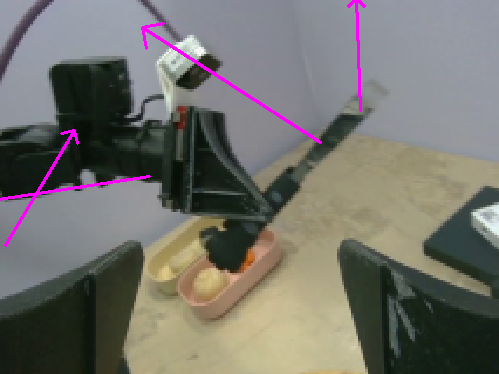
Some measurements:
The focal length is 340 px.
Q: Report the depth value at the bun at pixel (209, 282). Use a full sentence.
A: The depth at the bun at pixel (209, 282) is 0.562 metres.
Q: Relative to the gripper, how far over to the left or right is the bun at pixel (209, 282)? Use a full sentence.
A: The lateral offset of the bun at pixel (209, 282) from the gripper fingertips is 0.058 metres left.
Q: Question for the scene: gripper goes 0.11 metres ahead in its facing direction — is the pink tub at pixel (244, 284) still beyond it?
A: Yes
